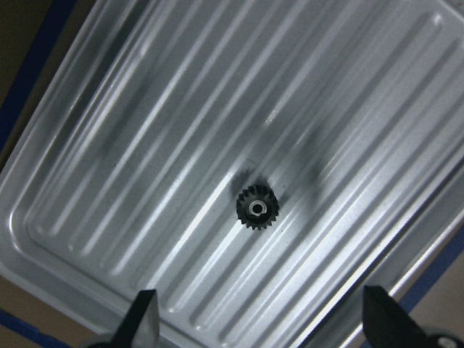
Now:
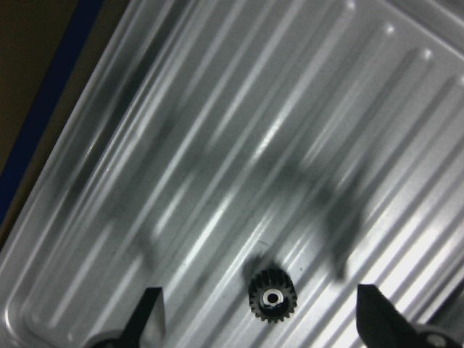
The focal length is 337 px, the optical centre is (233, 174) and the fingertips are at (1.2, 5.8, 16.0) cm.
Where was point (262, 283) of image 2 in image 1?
[249, 194]
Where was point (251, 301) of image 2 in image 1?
[238, 210]
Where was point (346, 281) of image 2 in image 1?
[320, 202]
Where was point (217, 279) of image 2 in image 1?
[208, 194]
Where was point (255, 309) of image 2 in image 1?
[242, 218]
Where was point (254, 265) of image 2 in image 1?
[241, 181]
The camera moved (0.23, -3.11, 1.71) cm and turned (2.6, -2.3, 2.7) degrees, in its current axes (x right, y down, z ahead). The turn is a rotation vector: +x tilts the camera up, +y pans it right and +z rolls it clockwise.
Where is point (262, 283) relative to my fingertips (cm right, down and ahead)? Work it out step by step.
In image 1: (249, 194)
Lens distortion: small
With the camera's turn undone = (249, 194) rotated by (-2.6, 2.3, -2.7) degrees = (264, 208)
Shift in y = 208 - 283 = -75 px
Pixels from centre = 208 - 174 = 34 px
Depth = (focal length × move down - pixels from centre × move ahead) / shift = (337 × (-3.11) - 34 × 1.71) / (-75) = (-1048.07 - 58.14) / (-75) = -1106.21 / (-75) = 14.7 cm
Right of the camera = (x - centre x) × depth / focal length = (262 - 233) × 14.7 / 337 = 1.3 cm
Down from the camera = (y - centre y) × depth / focal length = (283 - 174) × 14.7 / 337 = 4.8 cm
From the fingertips = (right, down, depth) - fingertips = (1.3, 4.8, 14.7) - (1.2, 5.8, 16.0) = (0.1, -1.0, -1.3) cm
Would closing now pinch that exact spot? maybe
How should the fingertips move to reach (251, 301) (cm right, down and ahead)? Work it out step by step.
In image 1: (238, 210)
Lens distortion: small
With the camera's turn undone = (238, 210) rotated by (-2.6, 2.3, -2.7) degrees = (254, 225)
Shift in y = 225 - 301 = -76 px
Pixels from centre = 225 - 174 = 51 px
Depth = (focal length × move down - pixels from centre × move ahead) / shift = (337 × (-3.11) - 51 × 1.71) / (-76) = (-1048.07 - 87.21) / (-76) = -1135.28 / (-76) = 14.9 cm
Right of the camera = (x - centre x) × depth / focal length = (251 - 233) × 14.9 / 337 = 0.8 cm
Down from the camera = (y - centre y) × depth / focal length = (301 - 174) × 14.9 / 337 = 5.6 cm
From the fingertips = (right, down, depth) - fingertips = (0.8, 5.6, 14.9) - (1.2, 5.8, 16.0) = (-0.4, -0.2, -1.1) cm
Would closing now pinch that exact spot? yes
